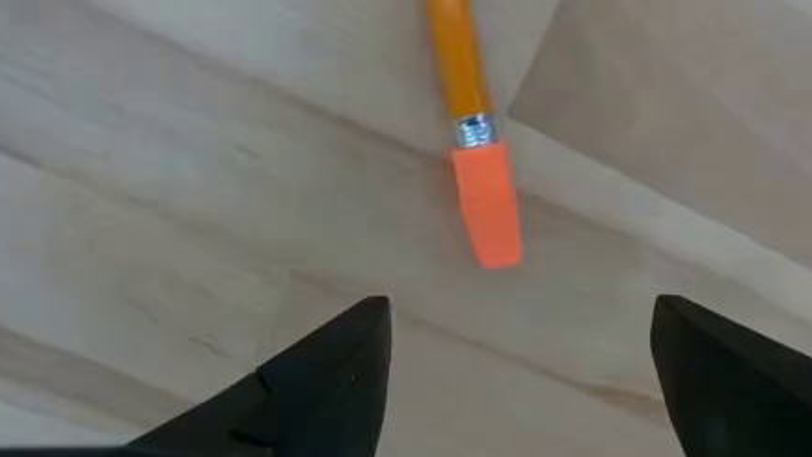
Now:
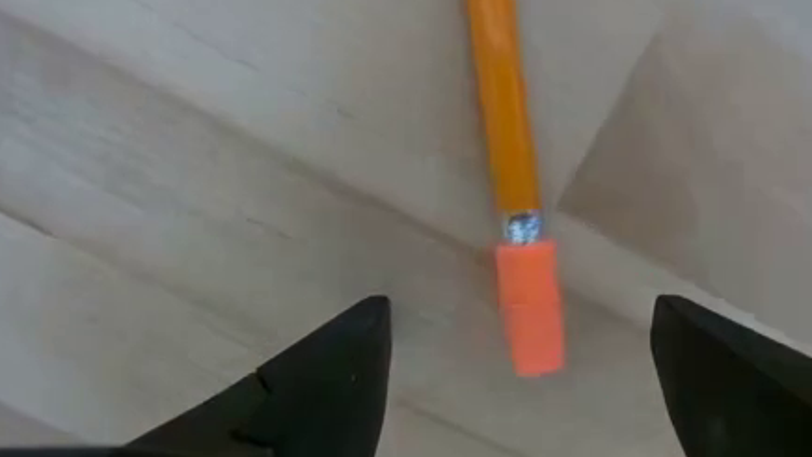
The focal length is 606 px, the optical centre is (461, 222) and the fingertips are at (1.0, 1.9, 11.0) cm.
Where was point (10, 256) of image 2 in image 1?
[5, 190]
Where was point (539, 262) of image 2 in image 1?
[493, 163]
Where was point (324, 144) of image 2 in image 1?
[283, 65]
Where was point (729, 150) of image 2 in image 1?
[664, 54]
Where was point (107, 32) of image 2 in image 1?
out of view
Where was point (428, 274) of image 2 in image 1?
[389, 180]
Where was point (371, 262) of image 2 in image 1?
[337, 174]
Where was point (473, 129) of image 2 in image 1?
[422, 41]
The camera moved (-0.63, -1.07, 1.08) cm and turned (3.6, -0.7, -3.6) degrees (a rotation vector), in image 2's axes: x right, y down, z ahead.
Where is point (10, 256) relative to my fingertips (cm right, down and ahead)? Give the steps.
Same point in image 1: (5, 190)
Lens distortion: small
Corrected for the turn = (5, 190) rotated by (-3.6, 0.7, 3.6) degrees = (19, 200)
Parallax in y = 200 − 256 = -56 px
Pixels from centre = 200 − 222 = -22 px
Depth = (focal length × move down − pixels from centre × move ahead) / parallax = (606 × (-1.07) − (-22) × 1.08) / (-56) = (-648.42 − (-23.76)) / (-56) = -624.66 / (-56) = 11.2 cm
Right of the camera = (x − centre x) × depth / focal length = (10 − 461) × 11.2 / 606 = -8.3 cm
Down from the camera = (y − centre y) × depth / focal length = (256 − 222) × 11.2 / 606 = 0.6 cm
Offset = (right, down, depth) − fingertips = (-8.3, 0.6, 11.2) − (1.0, 1.9, 11.0) = (-9.3, -1.3, 0.2) cm
Between the fingers? no
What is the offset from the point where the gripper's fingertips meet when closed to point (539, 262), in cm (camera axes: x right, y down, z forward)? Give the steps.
Same point in image 1: (493, 163)
Lens distortion: small
Corrected for the turn = (493, 163) rotated by (-3.6, 0.7, 3.6) degrees = (503, 204)
Parallax in y = 204 − 262 = -58 px
Pixels from centre = 204 − 222 = -18 px
Depth = (focal length × move down − pixels from centre × move ahead) / parallax = (606 × (-1.07) − (-18) × 1.08) / (-58) = (-648.42 − (-19.44)) / (-58) = -628.98 / (-58) = 10.8 cm
Right of the camera = (x − centre x) × depth / focal length = (539 − 461) × 10.8 / 606 = 1.4 cm
Down from the camera = (y − centre y) × depth / focal length = (262 − 222) × 10.8 / 606 = 0.7 cm
Offset = (right, down, depth) − fingertips = (1.4, 0.7, 10.8) − (1.0, 1.9, 11.0) = (0.4, -1.2, -0.2) cm
Between the fingers? maybe
